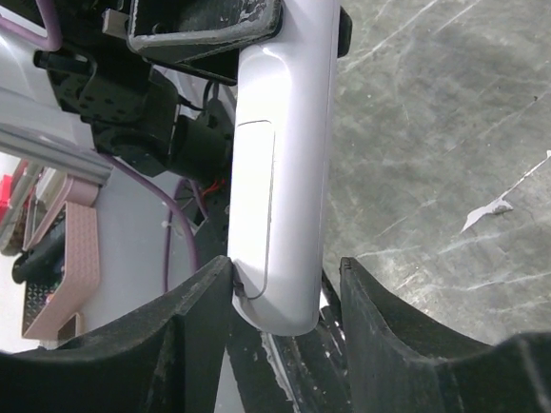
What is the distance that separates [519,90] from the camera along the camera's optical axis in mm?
256

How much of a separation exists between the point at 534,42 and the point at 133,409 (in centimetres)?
30.4

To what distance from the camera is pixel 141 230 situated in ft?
1.926

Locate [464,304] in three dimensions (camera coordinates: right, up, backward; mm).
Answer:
(115, -60, -242)

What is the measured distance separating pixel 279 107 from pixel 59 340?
693 mm

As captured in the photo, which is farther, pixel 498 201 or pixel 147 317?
pixel 498 201

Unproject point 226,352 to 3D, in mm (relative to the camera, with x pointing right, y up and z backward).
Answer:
(-44, -134, -380)

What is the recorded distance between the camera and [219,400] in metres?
0.370

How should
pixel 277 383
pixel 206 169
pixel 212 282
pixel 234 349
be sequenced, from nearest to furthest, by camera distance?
pixel 212 282
pixel 277 383
pixel 234 349
pixel 206 169

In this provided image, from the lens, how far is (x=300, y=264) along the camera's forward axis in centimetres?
13.6

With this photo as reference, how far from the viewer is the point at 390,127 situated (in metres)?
0.325

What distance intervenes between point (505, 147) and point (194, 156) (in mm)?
291

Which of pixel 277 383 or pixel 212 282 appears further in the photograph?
pixel 277 383

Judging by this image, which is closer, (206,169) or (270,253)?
(270,253)

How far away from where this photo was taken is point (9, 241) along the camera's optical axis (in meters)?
1.355

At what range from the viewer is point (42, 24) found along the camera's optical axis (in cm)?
27.3

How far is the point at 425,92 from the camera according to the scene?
30.9 centimetres

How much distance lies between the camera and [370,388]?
0.280 ft

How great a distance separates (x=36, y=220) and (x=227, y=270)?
0.868 m

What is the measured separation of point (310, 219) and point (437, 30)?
259 mm

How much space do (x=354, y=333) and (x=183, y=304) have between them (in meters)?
0.046

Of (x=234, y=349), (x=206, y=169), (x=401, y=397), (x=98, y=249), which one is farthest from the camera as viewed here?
(x=98, y=249)

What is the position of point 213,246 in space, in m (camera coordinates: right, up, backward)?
(-0.065, -0.043, -0.444)
